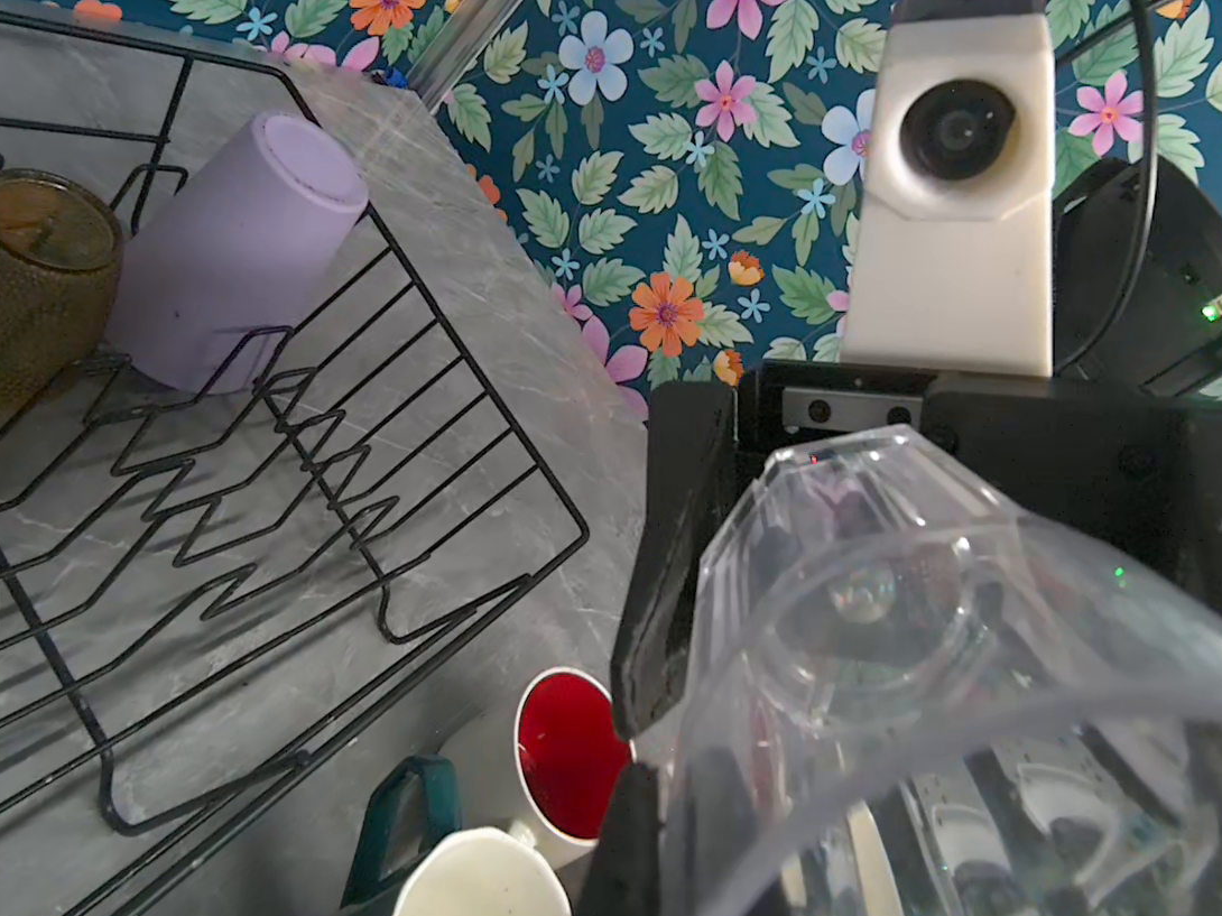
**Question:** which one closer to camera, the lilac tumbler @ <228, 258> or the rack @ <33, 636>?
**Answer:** the rack

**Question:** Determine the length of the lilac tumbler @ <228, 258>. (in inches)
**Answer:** 5.8 inches

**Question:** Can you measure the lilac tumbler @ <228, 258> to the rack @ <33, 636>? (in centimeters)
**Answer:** 16.6 centimeters

